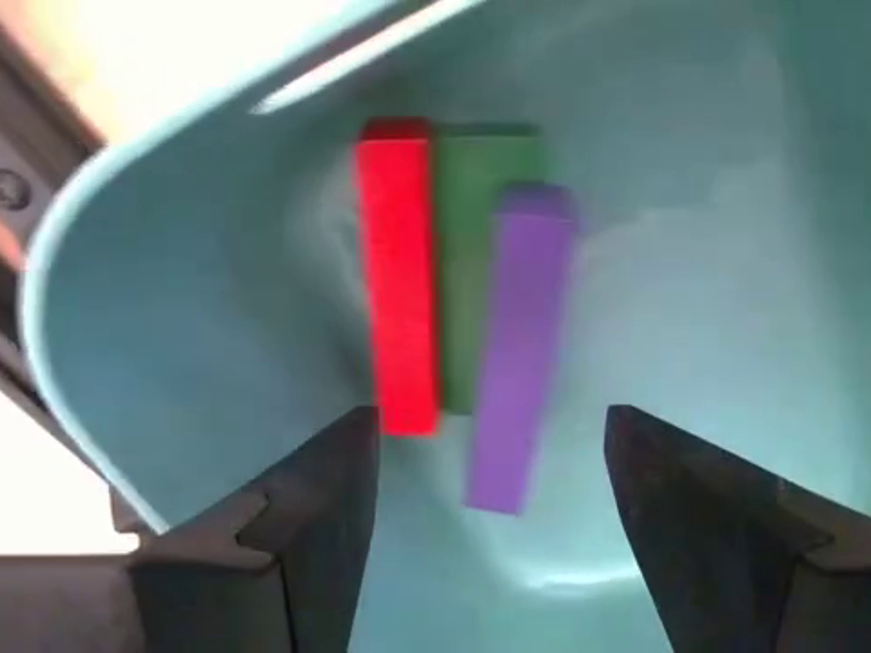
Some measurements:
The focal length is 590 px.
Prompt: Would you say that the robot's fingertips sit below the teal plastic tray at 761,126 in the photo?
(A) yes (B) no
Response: A

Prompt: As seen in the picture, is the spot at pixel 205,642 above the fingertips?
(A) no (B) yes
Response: A

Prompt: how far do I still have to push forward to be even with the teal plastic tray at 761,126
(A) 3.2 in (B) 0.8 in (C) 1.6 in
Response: C

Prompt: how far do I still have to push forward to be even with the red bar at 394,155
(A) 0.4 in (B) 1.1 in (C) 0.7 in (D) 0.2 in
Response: B

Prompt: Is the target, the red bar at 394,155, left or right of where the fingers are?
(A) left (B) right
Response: A

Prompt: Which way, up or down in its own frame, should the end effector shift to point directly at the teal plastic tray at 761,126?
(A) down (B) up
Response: B

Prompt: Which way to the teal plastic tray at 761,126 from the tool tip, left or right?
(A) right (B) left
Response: A

